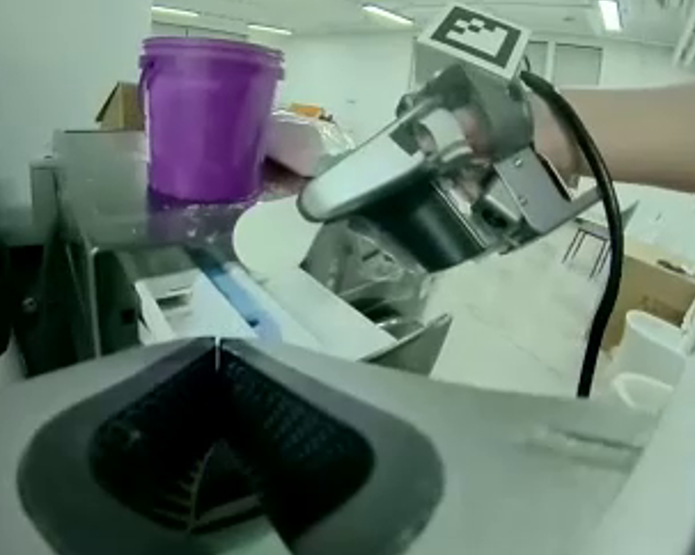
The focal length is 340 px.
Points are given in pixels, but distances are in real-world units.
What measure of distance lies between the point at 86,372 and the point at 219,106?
0.947 feet

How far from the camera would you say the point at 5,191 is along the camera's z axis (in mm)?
1019

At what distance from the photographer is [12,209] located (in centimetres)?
109.0

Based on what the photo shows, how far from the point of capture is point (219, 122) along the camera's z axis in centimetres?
29.5

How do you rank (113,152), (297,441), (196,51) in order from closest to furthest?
(297,441), (196,51), (113,152)

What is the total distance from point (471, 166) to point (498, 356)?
2.279m

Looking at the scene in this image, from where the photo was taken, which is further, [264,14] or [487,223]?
[264,14]

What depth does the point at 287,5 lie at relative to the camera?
4.208 meters

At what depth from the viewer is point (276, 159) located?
1.692 feet

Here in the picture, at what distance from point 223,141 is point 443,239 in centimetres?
22.3

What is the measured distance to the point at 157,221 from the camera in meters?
0.266

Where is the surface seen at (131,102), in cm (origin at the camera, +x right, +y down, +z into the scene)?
(-67.6, -55.2, 86.4)

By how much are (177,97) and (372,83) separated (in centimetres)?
651.4

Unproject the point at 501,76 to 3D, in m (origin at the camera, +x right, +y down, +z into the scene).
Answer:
(0.099, -0.109, 0.190)

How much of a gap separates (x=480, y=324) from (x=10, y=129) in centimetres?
293.7

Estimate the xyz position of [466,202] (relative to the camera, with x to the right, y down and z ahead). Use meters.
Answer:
(0.078, -0.044, 0.231)

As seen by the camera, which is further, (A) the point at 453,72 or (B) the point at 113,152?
(B) the point at 113,152

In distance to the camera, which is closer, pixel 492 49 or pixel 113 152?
pixel 492 49

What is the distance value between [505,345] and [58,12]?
3062 millimetres

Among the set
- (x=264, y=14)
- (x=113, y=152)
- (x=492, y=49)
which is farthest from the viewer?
(x=264, y=14)

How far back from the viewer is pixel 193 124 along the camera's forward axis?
28.7 cm

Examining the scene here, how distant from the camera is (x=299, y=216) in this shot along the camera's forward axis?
8.38 inches

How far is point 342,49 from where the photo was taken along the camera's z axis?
559.4 centimetres
